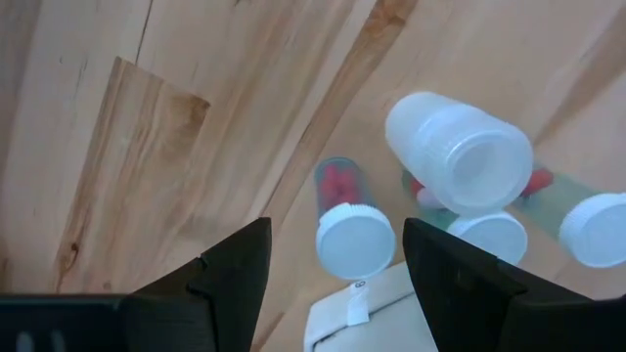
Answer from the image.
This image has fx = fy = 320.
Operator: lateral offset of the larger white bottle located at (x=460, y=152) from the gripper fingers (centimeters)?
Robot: Right: 3.7 cm.
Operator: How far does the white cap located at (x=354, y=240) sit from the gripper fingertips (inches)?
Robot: 0.2 in.
